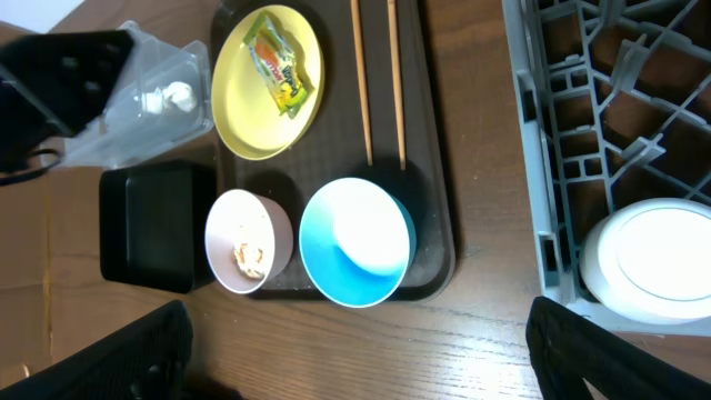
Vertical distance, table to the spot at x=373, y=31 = 0.0 cm
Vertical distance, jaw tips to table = 24.9 cm
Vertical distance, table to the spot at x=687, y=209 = 10.9 cm
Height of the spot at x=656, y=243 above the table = 11.1 cm
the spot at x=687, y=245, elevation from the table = 11.1 cm
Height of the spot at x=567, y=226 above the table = 1.9 cm
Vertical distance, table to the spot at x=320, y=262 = 3.2 cm
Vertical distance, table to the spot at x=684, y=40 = 2.0 cm
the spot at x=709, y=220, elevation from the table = 10.9 cm
